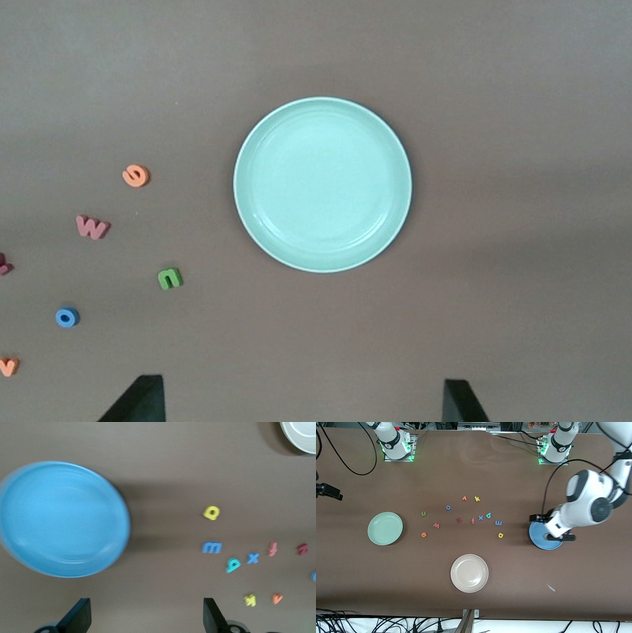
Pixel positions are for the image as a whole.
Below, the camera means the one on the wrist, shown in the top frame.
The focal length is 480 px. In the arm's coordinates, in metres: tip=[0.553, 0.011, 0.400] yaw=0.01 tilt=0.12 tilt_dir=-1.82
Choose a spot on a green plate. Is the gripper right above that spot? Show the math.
Green plate: at (322, 185)
Spot straight below the gripper: (336, 190)
Error right in the image ≈ -0.017 m
Error up in the image ≈ 0.006 m
Image right, in the arm's axes = (cos(yaw), sin(yaw)) = (cos(0.01), sin(0.01)) = (1.000, 0.010)
Image up, in the arm's axes = (-sin(yaw), cos(yaw)) = (-0.010, 1.000)
Move = error right × image right + error up × image up = -0.017 × (1.000, 0.010) + 0.006 × (-0.010, 1.000) = (-0.017, 0.006) m
Goal = tip + move = (0.553, 0.011) + (-0.017, 0.006) = (0.536, 0.017) m
Distance to move = √((-0.017)² + 0.006²) = 0.018 m
Lined up (within 0.02 m)? 0.018 < 0.02, so yes
